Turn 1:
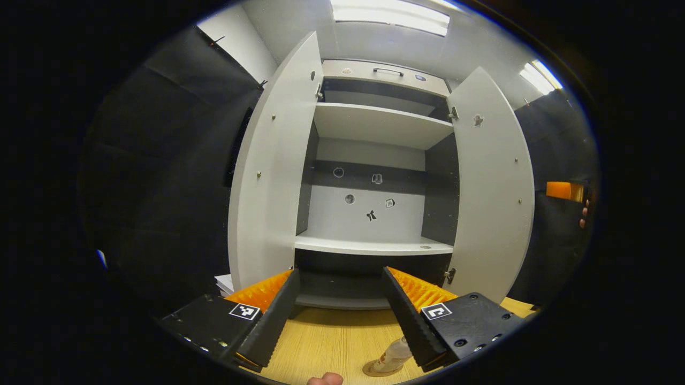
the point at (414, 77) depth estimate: 17.1in
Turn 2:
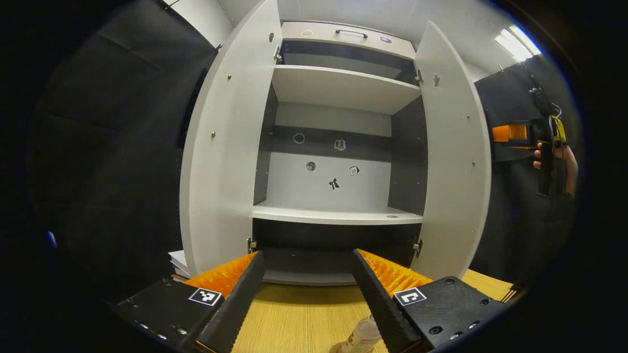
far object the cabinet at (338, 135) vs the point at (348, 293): The cabinet at (338, 135)
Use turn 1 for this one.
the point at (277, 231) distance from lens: 10.5in
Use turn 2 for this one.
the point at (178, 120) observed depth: 27.7in
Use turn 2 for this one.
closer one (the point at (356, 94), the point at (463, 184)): The point at (463, 184)
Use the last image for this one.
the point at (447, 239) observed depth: 12.1in
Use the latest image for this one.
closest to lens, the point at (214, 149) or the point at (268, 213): The point at (214, 149)
